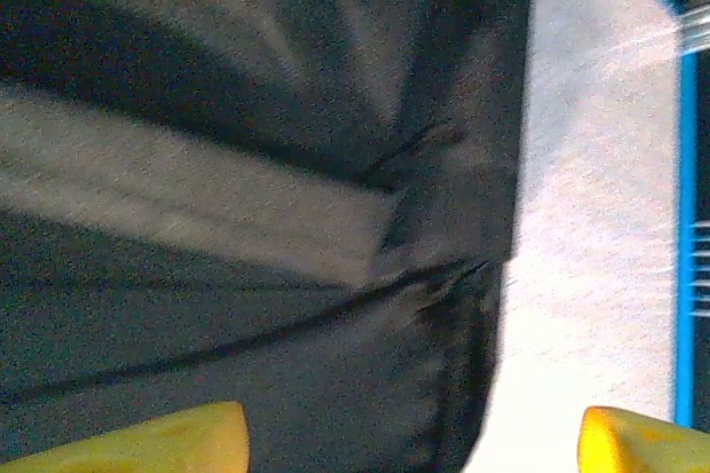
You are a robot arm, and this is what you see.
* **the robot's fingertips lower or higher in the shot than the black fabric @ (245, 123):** lower
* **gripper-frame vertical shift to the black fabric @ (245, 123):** up 35 millimeters
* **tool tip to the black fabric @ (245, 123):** 103 millimeters
